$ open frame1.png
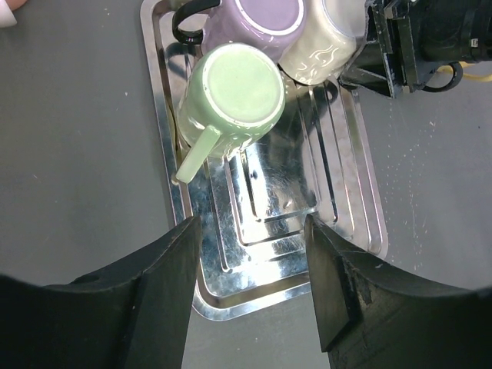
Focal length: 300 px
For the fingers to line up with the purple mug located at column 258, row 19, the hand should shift 0.004m to the right.
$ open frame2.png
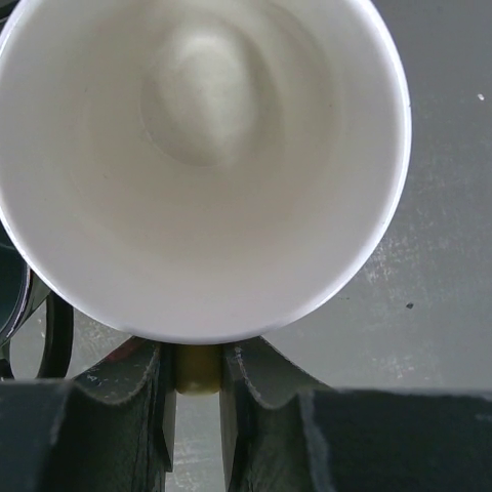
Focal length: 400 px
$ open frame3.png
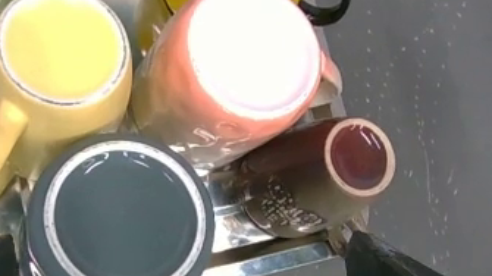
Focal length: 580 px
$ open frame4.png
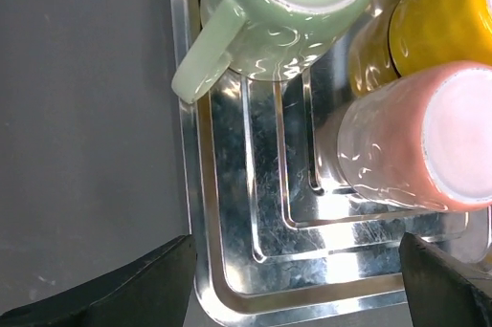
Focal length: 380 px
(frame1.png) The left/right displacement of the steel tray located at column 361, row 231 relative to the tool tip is 0.141m to the right.
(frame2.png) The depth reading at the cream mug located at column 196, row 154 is 0.149m.
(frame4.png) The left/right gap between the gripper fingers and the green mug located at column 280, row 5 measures 0.008m to the left.
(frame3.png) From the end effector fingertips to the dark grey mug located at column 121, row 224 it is 0.101m.
